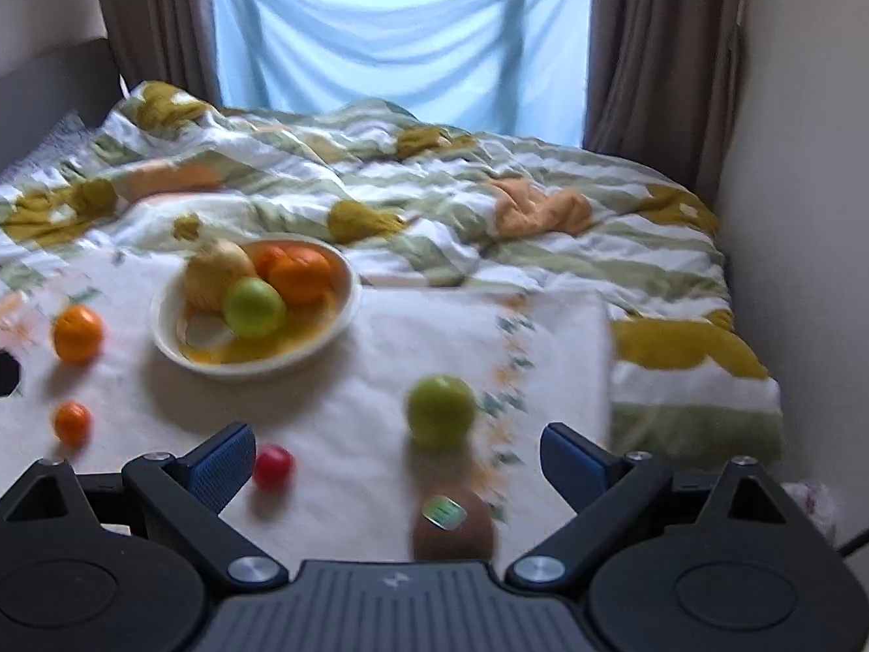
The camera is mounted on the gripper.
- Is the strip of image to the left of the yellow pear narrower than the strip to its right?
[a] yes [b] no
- [a]
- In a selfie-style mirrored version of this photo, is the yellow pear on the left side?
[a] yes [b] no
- [b]
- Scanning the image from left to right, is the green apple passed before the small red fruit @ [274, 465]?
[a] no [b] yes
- [a]
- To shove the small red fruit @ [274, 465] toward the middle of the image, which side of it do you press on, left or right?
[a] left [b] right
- [a]
